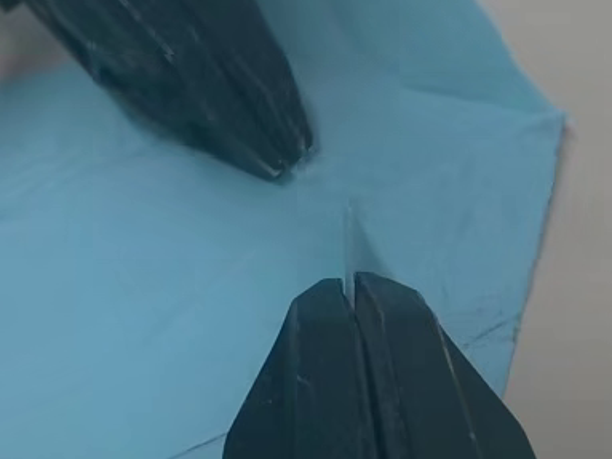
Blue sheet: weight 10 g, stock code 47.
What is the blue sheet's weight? 10 g
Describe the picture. Dark gripper fingers hover over a light blue, fabric-like sheet lying on a pale surface, with another dark, tapered object at the upper left.
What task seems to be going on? The robot seems to be handling or folding a piece of cloth.
distance the spot at pixel (2,101) and the sheet near (349,234)
Reply in plain English. The 3D distance between the spot at pixel (2,101) and the sheet near (349,234) comes to 8.7 centimeters.
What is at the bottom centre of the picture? It is a dark gripper with its tapered fingers close together.
